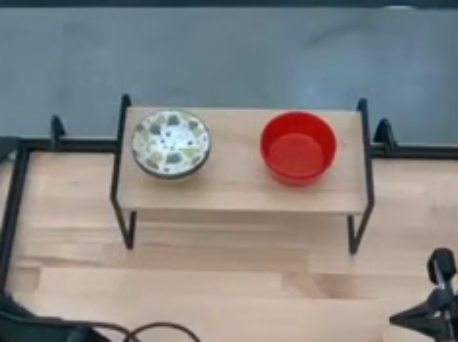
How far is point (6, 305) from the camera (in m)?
0.688
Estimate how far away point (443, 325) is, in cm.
86.0
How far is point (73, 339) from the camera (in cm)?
70.6
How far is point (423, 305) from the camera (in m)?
0.887
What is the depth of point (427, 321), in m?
0.878
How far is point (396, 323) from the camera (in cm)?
89.1
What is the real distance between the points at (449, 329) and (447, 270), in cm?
8.3
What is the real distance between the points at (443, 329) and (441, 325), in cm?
0.6
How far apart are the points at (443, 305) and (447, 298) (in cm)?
1.4
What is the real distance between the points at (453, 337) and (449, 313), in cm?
3.6
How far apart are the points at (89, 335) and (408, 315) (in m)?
0.448
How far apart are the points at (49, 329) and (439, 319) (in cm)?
51.9
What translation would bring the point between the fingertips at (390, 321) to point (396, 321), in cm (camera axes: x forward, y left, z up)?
-0.8, -0.6, 0.1
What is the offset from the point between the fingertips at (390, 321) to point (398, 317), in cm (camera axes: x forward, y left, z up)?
-0.7, -1.0, 0.6
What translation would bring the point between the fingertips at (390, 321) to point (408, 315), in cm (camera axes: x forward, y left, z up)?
-0.9, -2.3, 0.9
